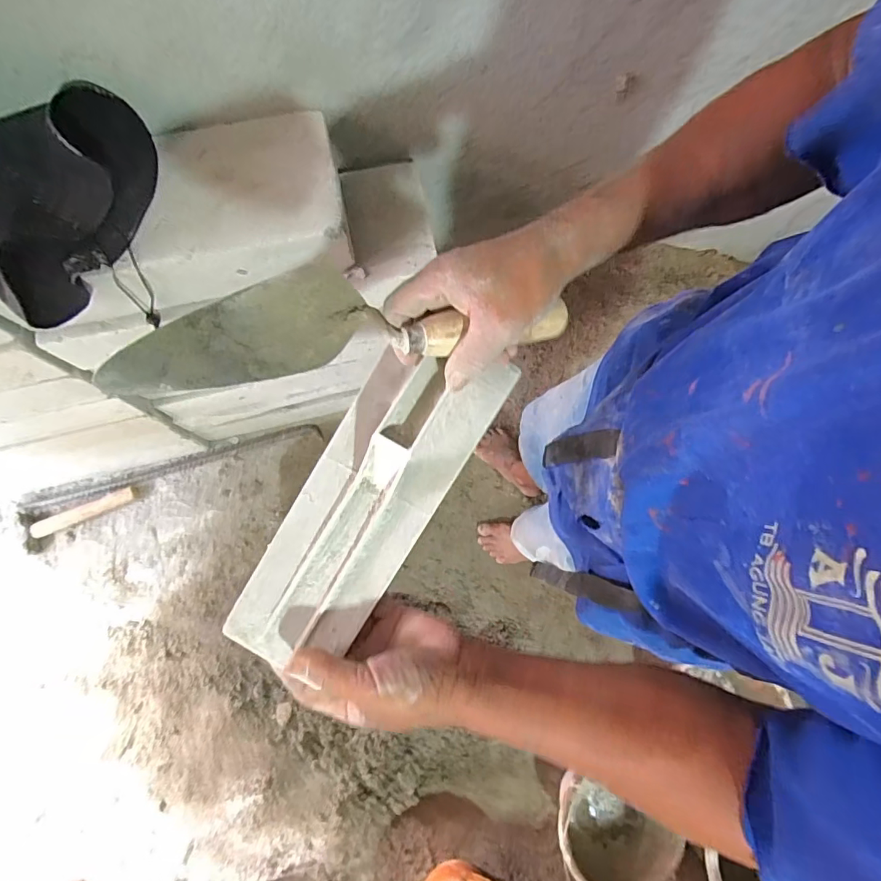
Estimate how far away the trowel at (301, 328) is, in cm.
34.2
